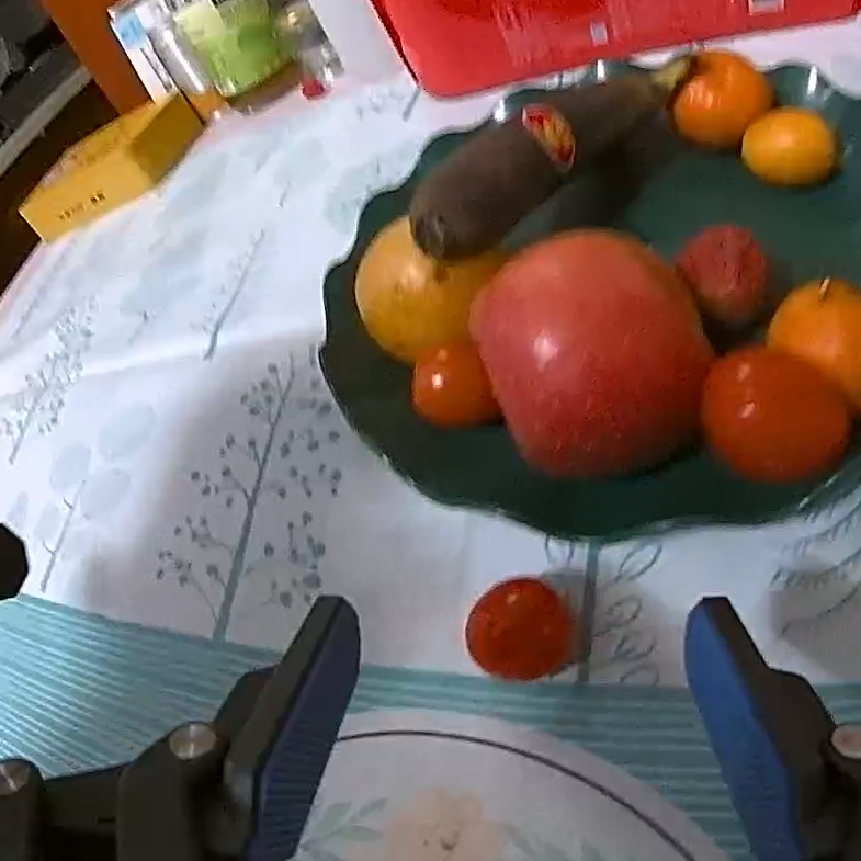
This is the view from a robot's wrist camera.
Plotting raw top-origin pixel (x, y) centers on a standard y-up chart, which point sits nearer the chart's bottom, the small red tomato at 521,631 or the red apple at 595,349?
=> the red apple
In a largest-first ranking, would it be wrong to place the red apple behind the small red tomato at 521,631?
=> yes
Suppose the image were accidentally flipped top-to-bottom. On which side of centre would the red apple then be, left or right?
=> right
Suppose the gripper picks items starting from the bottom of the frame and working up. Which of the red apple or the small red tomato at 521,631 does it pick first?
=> the small red tomato
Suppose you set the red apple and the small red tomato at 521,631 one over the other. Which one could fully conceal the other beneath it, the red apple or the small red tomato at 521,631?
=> the red apple
